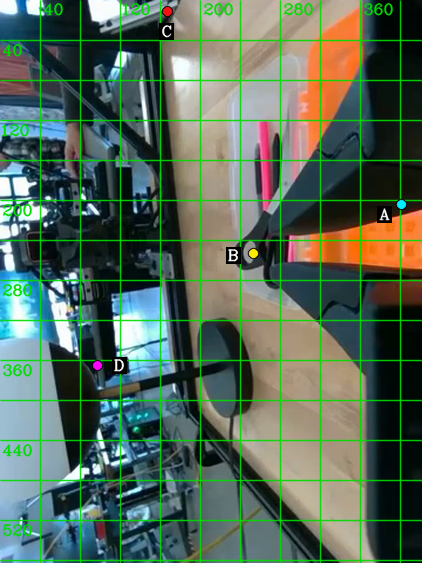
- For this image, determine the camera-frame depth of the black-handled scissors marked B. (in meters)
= 0.445
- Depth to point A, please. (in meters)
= 0.080
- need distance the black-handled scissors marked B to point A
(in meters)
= 0.366
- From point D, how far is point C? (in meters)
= 1.007
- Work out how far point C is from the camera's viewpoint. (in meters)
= 0.620
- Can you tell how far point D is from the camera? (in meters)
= 1.257
